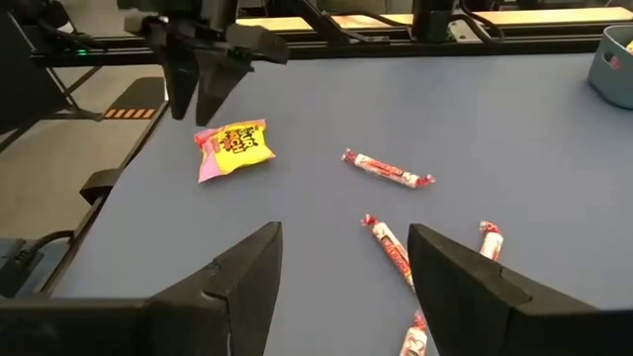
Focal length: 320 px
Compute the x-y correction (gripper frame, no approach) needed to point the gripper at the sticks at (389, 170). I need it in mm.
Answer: Move the gripper 55 mm to the right and 42 mm down.
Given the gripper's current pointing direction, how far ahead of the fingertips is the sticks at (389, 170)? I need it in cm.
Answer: 18.8 cm ahead.
